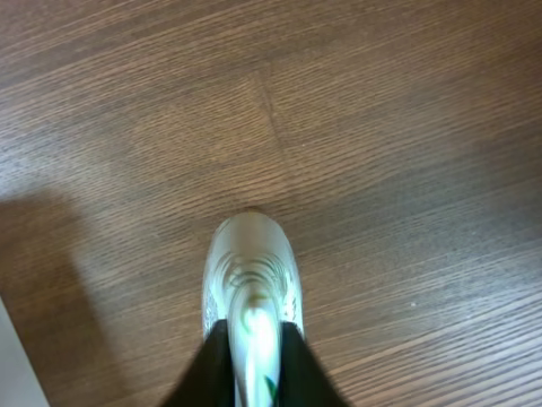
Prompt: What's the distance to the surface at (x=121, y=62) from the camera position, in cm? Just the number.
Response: 24.2

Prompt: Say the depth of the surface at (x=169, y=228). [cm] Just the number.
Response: 25.6

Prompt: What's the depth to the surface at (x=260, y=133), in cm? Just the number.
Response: 25.1

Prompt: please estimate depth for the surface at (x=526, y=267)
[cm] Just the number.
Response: 27.1

